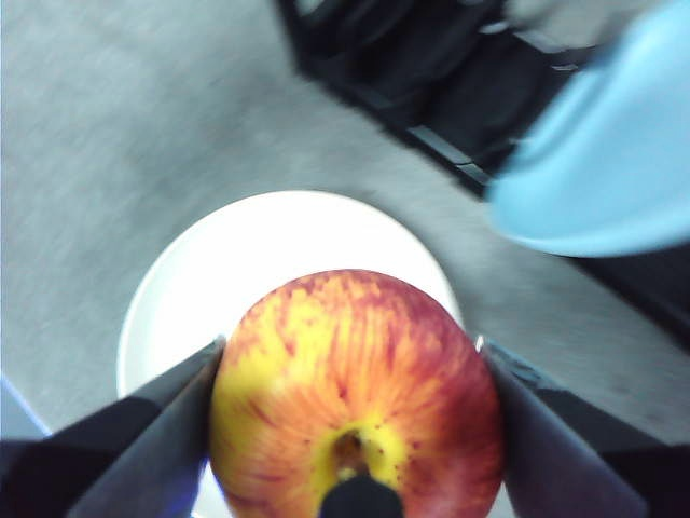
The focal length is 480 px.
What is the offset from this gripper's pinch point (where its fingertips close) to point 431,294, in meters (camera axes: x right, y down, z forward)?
(0.047, -0.004, 0.157)

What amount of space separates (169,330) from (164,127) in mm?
150

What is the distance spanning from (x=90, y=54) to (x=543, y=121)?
1.103 feet

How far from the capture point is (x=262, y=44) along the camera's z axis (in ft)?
1.20

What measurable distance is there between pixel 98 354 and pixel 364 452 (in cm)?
27.6

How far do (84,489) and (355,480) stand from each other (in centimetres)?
4.0

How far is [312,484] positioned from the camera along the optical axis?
0.316ft

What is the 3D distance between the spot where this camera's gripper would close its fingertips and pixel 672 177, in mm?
143

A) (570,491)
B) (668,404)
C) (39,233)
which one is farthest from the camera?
(39,233)

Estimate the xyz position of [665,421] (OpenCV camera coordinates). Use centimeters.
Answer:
(18.1, 9.5, 28.2)

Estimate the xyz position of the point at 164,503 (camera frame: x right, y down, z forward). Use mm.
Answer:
(-37, 49, 96)

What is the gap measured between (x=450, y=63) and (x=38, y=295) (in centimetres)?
31.9

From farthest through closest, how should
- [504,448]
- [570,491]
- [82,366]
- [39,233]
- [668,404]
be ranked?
[39,233] > [82,366] > [668,404] > [504,448] > [570,491]

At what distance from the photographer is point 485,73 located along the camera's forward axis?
0.33m

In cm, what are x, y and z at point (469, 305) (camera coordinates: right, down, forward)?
(7.3, 3.1, 30.7)

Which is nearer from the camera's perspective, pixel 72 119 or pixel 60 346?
pixel 60 346

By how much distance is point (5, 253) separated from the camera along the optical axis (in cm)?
33.9

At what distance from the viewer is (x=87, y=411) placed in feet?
1.01

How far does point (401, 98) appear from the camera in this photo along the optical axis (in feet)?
1.02

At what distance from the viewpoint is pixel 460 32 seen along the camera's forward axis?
1.069 feet

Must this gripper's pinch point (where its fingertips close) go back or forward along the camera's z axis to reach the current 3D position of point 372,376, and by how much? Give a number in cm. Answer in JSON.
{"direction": "back", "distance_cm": 3.7}

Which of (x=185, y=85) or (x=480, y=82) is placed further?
(x=185, y=85)

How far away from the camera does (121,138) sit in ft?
1.16

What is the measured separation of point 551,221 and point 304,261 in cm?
15.9

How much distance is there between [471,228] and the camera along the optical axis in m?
0.32

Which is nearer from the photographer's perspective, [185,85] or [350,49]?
[350,49]

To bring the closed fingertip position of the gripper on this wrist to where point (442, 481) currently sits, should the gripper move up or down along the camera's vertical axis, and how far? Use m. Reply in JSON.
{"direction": "down", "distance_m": 0.019}
